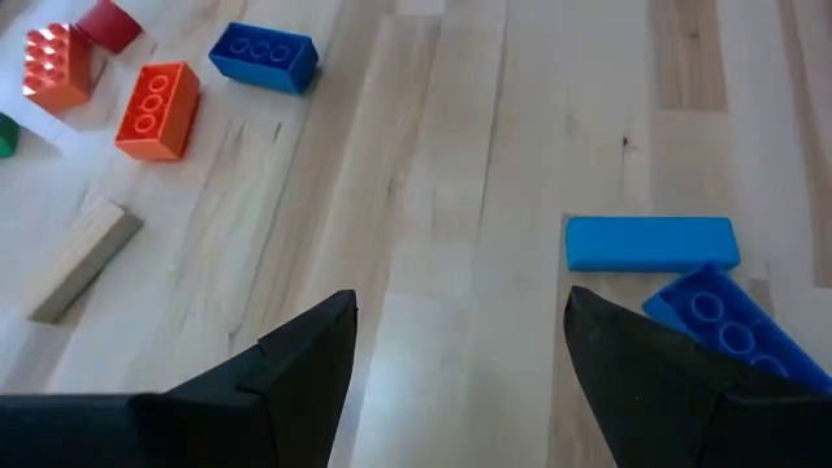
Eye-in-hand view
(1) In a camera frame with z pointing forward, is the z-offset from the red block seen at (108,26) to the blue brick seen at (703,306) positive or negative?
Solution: Negative.
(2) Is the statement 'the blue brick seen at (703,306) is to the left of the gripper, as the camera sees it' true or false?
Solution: False.
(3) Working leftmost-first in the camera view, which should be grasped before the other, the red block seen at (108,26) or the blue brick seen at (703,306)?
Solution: The red block.
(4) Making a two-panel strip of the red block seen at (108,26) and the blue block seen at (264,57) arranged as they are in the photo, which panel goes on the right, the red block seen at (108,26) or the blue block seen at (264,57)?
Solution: The blue block.
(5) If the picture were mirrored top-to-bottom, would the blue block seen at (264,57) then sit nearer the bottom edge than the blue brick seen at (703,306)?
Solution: Yes.
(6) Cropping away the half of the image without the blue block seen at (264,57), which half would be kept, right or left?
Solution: Left.
